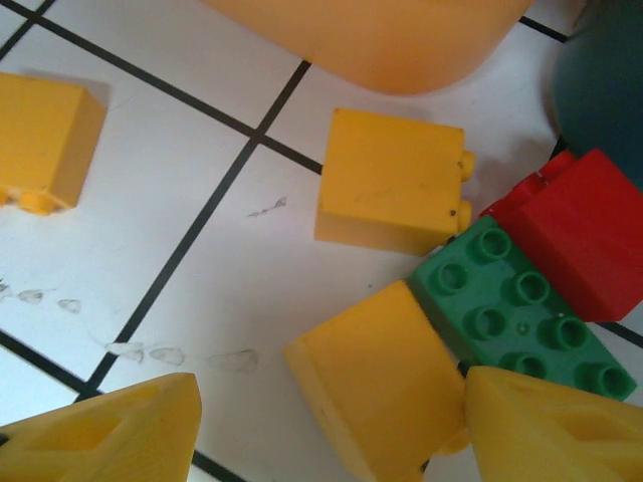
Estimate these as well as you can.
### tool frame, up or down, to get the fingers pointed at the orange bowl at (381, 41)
The gripper should go up.

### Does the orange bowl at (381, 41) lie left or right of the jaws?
Right.

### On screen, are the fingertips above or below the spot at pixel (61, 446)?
In the picture, the fingertips are above the spot at pixel (61, 446).

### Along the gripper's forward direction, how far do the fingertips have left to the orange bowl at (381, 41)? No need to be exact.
6 cm ahead.

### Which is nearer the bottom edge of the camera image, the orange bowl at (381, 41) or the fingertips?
The fingertips are nearer the bottom of the camera image than the orange bowl at (381, 41).

